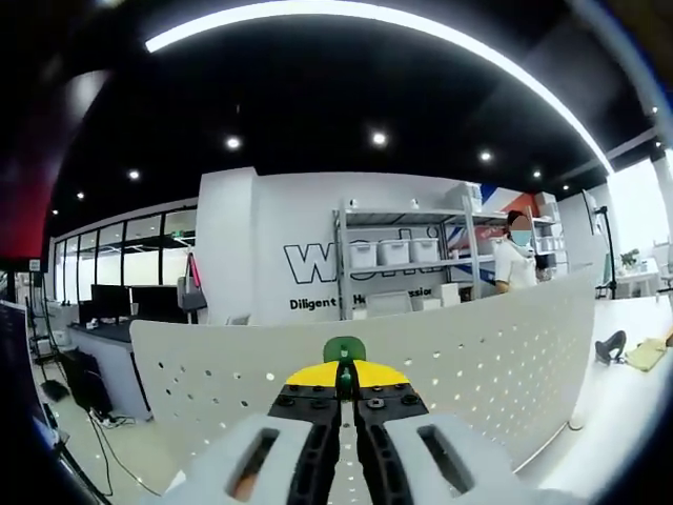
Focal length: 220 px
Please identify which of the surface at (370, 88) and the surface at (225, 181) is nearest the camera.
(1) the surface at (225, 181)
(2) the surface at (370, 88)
2
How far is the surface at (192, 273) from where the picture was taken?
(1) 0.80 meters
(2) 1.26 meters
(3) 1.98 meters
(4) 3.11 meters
3
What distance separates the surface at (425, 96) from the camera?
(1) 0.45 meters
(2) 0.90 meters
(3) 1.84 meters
3
